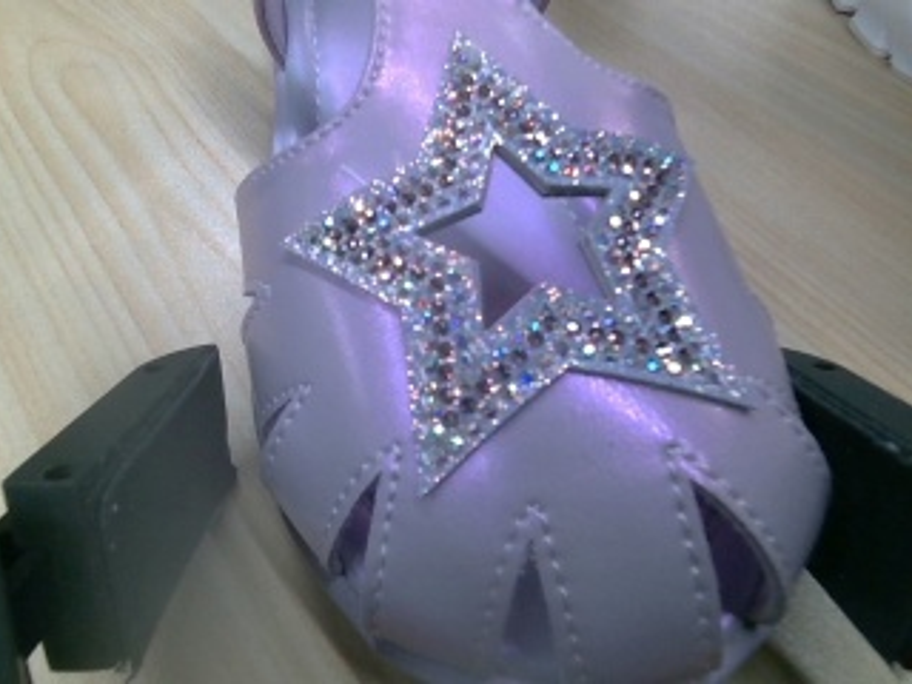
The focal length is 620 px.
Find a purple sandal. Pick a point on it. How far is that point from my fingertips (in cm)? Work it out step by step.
Where the fingertips would meet: at (472, 377), depth ≈ 11.2 cm
Purple sandal: at (542, 468), depth ≈ 5.5 cm
Ahead = object depth − fingertip depth = 5.5 − 11.2 = -5.7 cm
Right of the fingertips ≈ 0.2 cm
Down from the fingertips ≈ 0.5 cm
Distance = √(ahead² + right² + down²) = √((-5.7)² + 0.2² + 0.5²) = 5.7 cm
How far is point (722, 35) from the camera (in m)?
0.154
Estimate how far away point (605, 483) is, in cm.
5.5
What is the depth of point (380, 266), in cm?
6.2
